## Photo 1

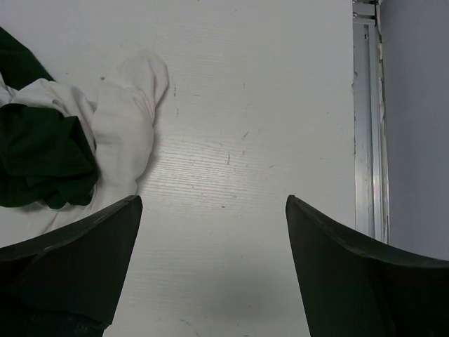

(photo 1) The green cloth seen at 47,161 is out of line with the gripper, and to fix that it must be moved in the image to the right.
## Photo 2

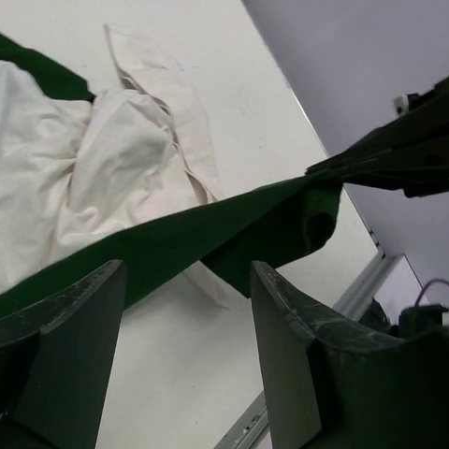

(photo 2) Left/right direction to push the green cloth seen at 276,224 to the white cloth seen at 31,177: left.
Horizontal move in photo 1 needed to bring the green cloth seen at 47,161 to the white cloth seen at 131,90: right.
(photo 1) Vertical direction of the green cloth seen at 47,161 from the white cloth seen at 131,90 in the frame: down
